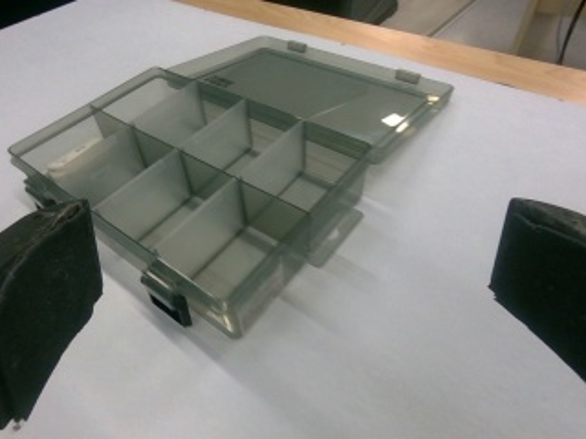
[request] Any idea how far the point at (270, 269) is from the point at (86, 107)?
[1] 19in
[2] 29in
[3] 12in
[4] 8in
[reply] [4]
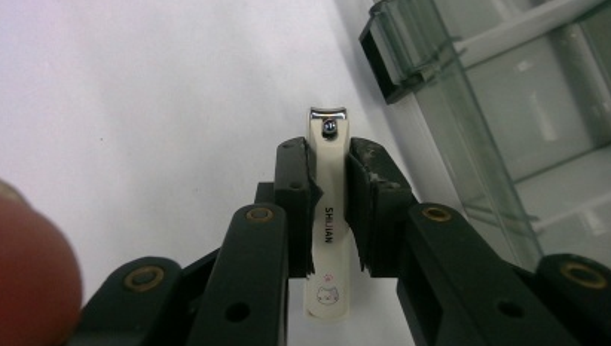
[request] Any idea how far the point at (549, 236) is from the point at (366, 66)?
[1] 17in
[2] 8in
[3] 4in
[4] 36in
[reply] [3]
